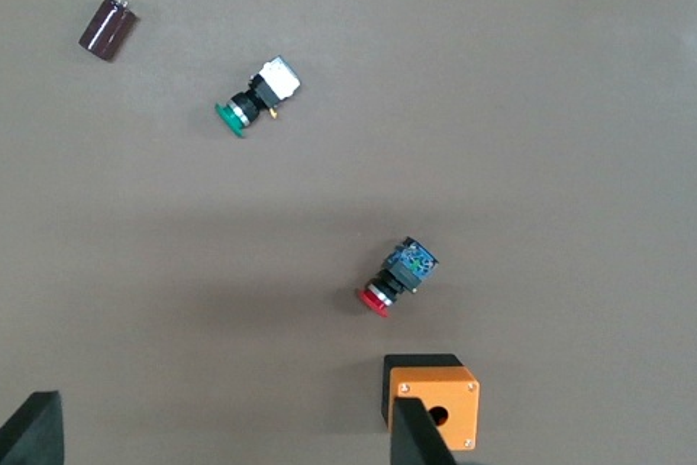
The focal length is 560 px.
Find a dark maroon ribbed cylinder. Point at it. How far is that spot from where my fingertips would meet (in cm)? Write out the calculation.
Where the fingertips would meet: pixel (231, 407), depth ≈ 16.4 cm
Dark maroon ribbed cylinder: pixel (102, 38), depth ≈ 50.6 cm
Ahead = object depth − fingertip depth = 50.6 − 16.4 = 34.2 cm
Right of the fingertips ≈ -14.0 cm
Down from the fingertips ≈ -20.9 cm
Straight-line distance = √(ahead² + right² + down²) = √(34.2² + (-14.0)² + (-20.9)²) = 42.5 cm
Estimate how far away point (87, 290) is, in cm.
56.9
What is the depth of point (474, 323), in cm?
58.2
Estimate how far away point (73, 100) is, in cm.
53.9
